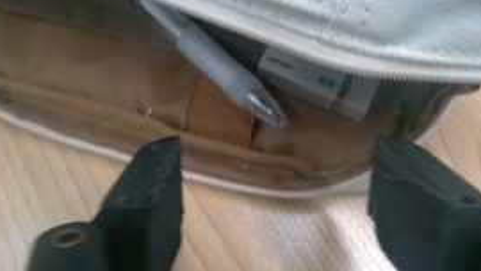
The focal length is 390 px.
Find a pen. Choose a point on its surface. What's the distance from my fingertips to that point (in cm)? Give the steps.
Where the fingertips would meet: at (274, 164), depth ≈ 11.2 cm
Pen: at (243, 86), depth ≈ 14.1 cm
Forward = object depth − fingertip depth = 14.1 − 11.2 = 2.9 cm
Right of the fingertips ≈ -0.9 cm
Down from the fingertips ≈ -2.7 cm
Total distance = √(forward² + right² + down²) = √(2.9² + (-0.9)² + (-2.7)²) = 4.1 cm
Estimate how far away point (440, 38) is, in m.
0.084
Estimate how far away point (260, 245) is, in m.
0.138
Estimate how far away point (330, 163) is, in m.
0.142
